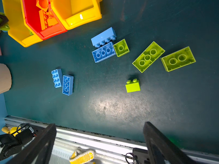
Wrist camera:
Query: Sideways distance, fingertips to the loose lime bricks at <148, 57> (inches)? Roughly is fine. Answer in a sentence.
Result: Taken left-right from the claw, the loose lime bricks at <148, 57> is located 5 inches to the right.
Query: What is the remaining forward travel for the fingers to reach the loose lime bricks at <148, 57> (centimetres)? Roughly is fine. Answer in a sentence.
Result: Depth-wise, along the approach, the loose lime bricks at <148, 57> lies in front of the fingers by 15 centimetres.
